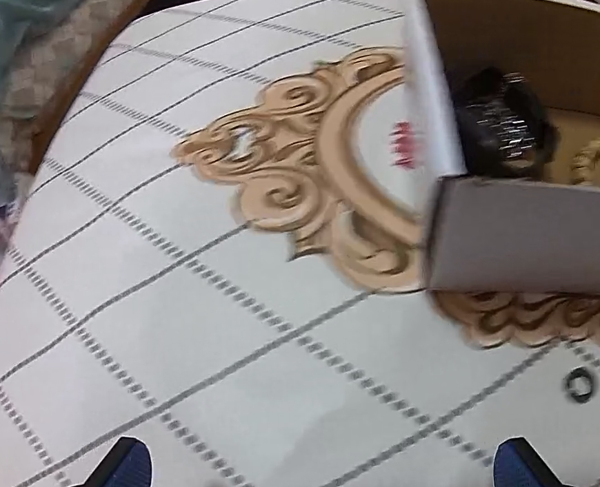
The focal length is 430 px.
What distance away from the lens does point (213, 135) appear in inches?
9.04

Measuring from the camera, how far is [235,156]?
8.56 inches

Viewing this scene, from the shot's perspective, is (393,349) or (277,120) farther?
(277,120)

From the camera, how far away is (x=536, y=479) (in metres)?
0.076

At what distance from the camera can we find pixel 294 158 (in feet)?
0.686

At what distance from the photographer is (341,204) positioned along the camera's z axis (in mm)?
190

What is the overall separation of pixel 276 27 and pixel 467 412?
277 millimetres

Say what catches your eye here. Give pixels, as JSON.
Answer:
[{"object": "black bracelet", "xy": [502, 127]}]

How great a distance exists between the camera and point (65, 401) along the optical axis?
6.39 inches

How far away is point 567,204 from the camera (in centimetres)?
10.1

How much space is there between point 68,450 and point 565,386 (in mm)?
210

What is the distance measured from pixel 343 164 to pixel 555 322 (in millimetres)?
120

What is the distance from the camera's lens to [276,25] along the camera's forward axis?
286mm

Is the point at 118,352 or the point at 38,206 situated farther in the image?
the point at 38,206

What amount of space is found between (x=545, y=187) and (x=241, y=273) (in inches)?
4.91

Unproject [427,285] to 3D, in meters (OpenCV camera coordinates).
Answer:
(0.049, 0.015, 0.158)

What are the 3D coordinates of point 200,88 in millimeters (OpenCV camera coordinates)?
(-64, -102, 257)

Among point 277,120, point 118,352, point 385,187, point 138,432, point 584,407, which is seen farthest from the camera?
point 277,120
